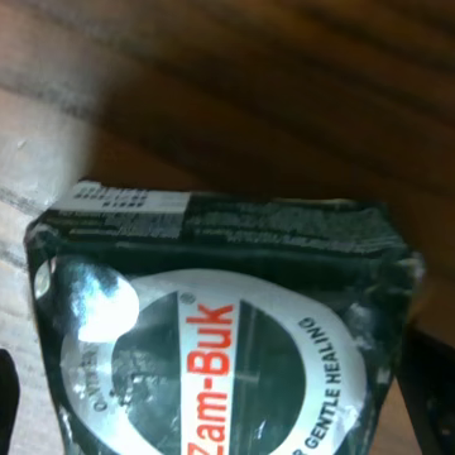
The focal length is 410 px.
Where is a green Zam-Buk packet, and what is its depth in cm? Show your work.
Position in the image: (223, 302)
Opposite edges: (36, 318), (405, 318)
Size in the image = 405 - 36 = 369 px
Physical size ≈ 6.1 cm
Distance = focal length × physical size / size in the image = 410 × 6.1 / 369 = 6.8 cm
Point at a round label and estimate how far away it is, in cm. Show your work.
Position in the image: (231, 373)
Opposite edges: (61, 362), (363, 362)
Size in the image = 363 - 61 = 302 px
Physical size ≈ 5.3 cm
Distance = focal length × physical size / size in the image = 410 × 5.3 / 302 = 7.2 cm
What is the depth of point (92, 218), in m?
0.069
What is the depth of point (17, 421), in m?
0.123
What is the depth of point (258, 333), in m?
0.067
